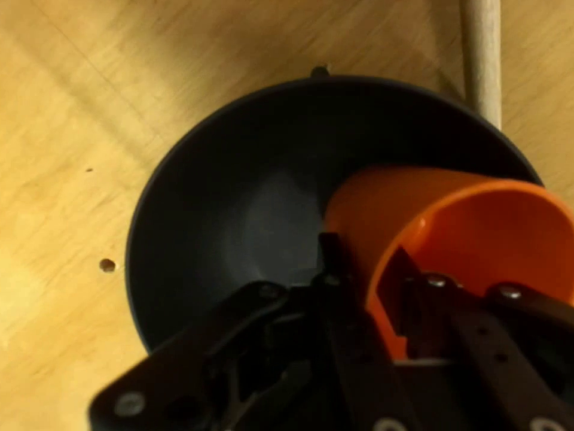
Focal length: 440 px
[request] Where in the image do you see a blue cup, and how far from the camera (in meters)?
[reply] no blue cup in view
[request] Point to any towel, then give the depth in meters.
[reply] not in this picture
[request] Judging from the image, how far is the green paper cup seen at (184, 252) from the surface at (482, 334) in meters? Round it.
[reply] not in frame
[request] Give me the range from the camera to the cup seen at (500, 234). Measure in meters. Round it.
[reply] 0.19m
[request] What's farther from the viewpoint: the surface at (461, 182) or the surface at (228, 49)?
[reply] the surface at (228, 49)
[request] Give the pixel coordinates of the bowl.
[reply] (207, 191)
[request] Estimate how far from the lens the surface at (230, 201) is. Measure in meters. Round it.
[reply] 0.22m
